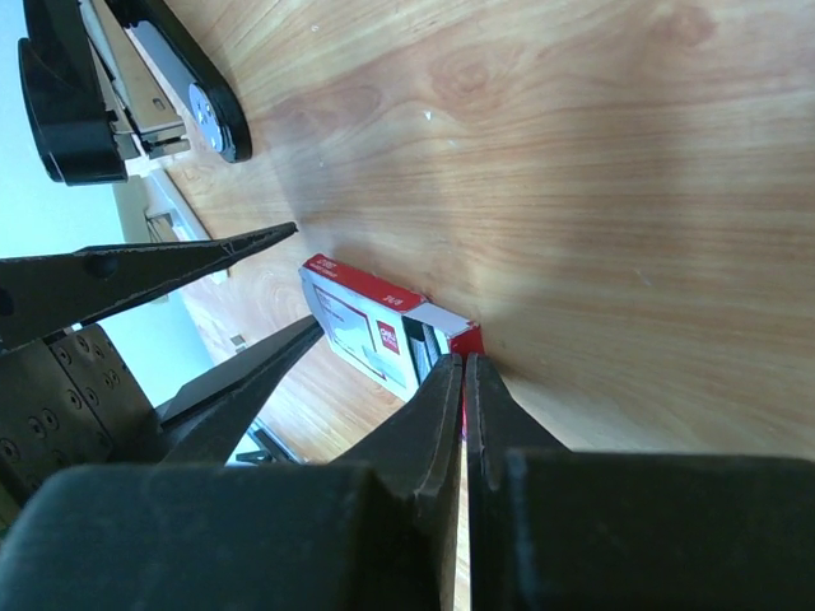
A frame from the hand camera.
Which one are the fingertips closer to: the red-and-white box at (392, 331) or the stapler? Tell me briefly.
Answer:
Go with the red-and-white box.
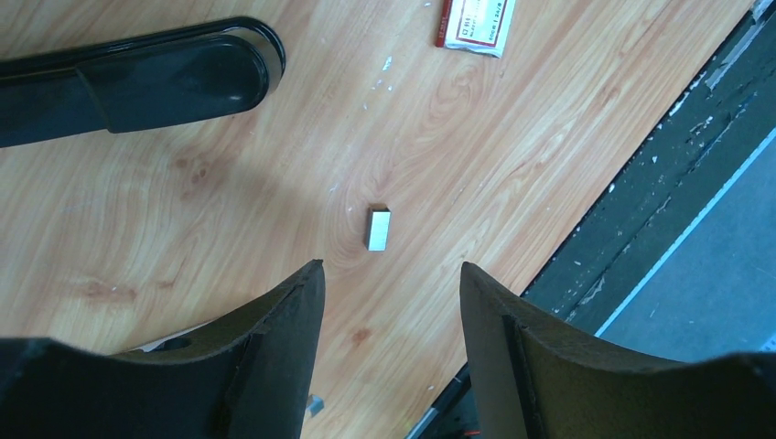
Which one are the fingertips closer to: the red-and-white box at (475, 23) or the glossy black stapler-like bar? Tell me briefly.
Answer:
Go with the glossy black stapler-like bar.
